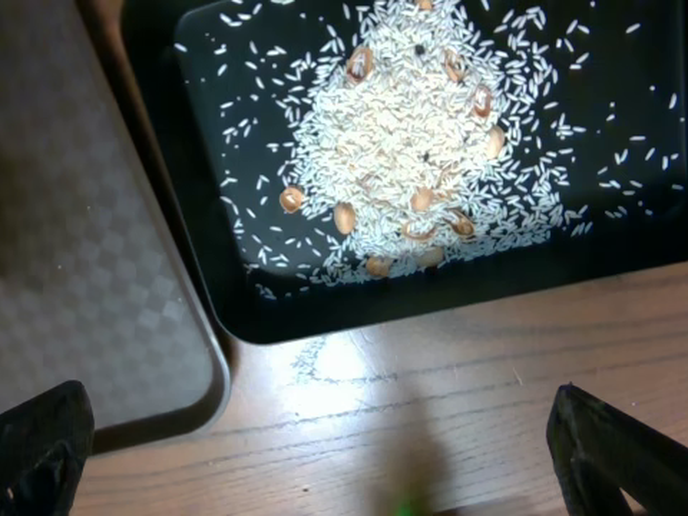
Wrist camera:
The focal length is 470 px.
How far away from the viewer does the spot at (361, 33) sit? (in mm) 235
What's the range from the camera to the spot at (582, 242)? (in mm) 265
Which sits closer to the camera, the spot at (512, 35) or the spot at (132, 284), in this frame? spot at (512, 35)
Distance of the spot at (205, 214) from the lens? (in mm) 254
